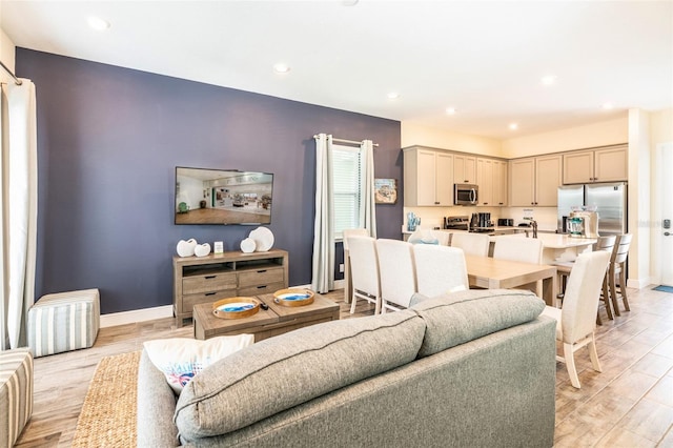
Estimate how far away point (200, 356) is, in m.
1.076
